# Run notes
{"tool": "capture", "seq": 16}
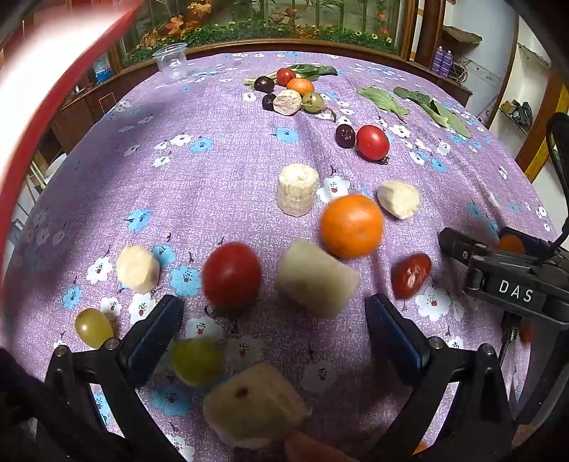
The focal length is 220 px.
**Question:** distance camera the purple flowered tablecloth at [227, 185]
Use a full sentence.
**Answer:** The distance between the lens and the purple flowered tablecloth at [227, 185] is 16.2cm.

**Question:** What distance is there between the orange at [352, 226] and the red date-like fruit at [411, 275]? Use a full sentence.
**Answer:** Measured in 3D, the distance from the orange at [352, 226] to the red date-like fruit at [411, 275] is 4.7cm.

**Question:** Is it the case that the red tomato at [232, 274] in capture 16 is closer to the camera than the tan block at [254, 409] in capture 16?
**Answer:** no

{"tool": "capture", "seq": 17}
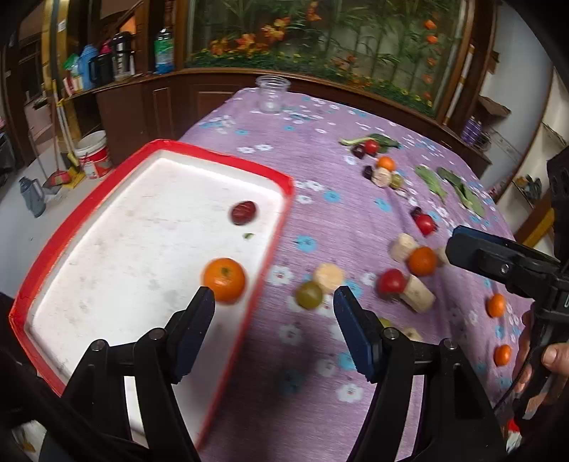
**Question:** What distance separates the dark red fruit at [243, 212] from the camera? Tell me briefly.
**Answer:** The depth of the dark red fruit at [243, 212] is 21.6cm.

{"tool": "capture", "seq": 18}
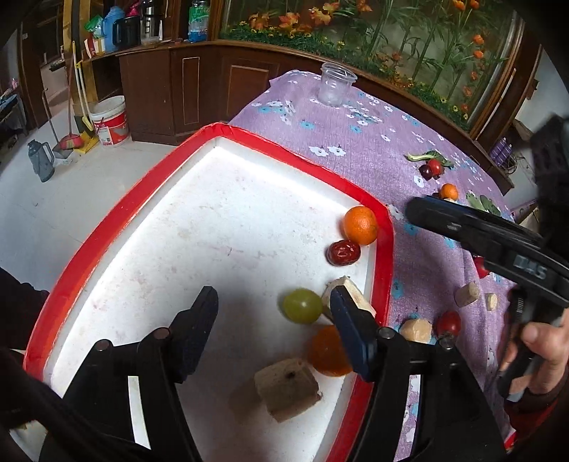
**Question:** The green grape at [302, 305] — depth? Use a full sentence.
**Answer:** The green grape at [302, 305] has a depth from the camera of 13.4cm.

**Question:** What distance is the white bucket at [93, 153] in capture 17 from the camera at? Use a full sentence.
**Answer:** The white bucket at [93, 153] in capture 17 has a depth from the camera of 115.9cm.

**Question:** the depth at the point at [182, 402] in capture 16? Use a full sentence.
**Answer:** The point at [182, 402] in capture 16 appears at a camera distance of 7.9cm.

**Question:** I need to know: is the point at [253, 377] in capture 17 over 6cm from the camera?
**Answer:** yes

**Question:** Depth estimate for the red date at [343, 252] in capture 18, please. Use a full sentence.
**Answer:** Relative to the camera, the red date at [343, 252] in capture 18 sits at a depth of 16.7cm.

